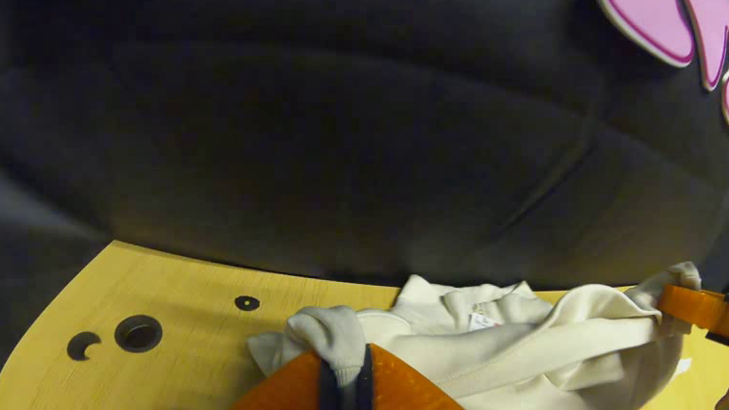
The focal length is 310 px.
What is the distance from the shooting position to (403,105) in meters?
0.167

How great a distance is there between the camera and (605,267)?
0.307 meters

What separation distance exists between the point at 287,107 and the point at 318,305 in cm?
21.3

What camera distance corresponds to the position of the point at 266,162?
199mm

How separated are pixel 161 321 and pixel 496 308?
1.107ft

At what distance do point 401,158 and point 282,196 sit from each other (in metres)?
0.093

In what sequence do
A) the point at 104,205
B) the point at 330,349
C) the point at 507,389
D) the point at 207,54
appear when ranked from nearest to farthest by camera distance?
the point at 330,349 < the point at 207,54 < the point at 507,389 < the point at 104,205

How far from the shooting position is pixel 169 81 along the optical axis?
14.8 centimetres

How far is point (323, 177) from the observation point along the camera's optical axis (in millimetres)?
209

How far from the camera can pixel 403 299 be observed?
29.2cm

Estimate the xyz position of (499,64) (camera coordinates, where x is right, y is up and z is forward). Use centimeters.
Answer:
(7.7, 8.9, 14.5)

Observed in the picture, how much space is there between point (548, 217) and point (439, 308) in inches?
5.75

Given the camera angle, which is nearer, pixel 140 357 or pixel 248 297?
pixel 140 357

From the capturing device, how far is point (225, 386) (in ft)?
0.609

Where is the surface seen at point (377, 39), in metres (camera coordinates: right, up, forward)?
(0.008, 0.096, 0.138)

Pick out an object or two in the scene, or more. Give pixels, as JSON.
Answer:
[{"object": "worktop", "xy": [120, 395]}]

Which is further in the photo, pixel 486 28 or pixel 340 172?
pixel 340 172

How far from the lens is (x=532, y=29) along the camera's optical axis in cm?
12.7
